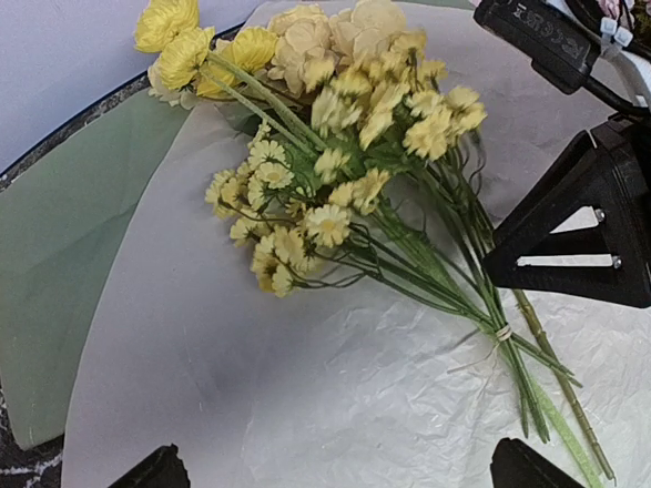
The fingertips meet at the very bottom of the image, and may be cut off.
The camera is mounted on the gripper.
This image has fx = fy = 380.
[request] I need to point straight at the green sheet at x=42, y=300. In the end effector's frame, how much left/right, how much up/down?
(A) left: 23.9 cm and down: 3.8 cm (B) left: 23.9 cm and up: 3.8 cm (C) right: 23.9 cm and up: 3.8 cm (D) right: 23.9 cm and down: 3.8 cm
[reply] (A)
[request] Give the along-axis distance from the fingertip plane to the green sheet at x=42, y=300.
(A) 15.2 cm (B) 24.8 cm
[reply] (A)
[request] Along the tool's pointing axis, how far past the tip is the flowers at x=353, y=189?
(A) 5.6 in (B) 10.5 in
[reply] (A)
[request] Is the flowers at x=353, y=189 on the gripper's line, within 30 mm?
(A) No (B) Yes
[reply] (A)
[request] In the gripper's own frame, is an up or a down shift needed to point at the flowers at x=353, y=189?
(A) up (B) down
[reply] (A)
